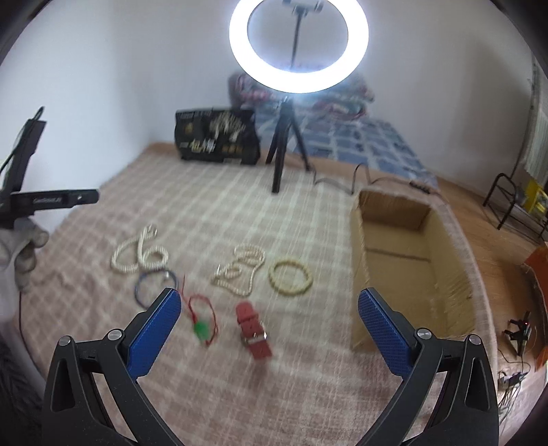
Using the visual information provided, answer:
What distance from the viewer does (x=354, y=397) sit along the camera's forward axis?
159mm

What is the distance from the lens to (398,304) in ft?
0.77

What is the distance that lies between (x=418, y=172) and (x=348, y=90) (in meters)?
0.56

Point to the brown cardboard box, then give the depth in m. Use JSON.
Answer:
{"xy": [404, 261], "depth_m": 0.293}

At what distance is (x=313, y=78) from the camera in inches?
12.17

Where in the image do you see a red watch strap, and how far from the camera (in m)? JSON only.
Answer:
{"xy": [253, 331], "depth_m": 0.177}

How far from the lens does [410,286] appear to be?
0.846ft

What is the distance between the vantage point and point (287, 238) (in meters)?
0.34

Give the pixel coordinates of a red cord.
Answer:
[203,323]

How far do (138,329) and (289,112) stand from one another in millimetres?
434

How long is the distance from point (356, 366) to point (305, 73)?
18.08 inches

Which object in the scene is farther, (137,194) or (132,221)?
(137,194)

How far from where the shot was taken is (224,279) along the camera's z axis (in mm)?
275

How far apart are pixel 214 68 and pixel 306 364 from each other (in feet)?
3.79

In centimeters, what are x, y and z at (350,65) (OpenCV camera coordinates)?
(14.1, -28.3, 26.8)

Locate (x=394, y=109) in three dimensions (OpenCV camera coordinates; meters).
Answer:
(0.924, -0.877, 1.180)

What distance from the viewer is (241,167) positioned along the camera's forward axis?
51.1 cm

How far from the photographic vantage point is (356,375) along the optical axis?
180 millimetres

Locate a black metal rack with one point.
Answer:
[514, 202]

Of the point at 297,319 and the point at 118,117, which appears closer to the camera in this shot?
the point at 297,319
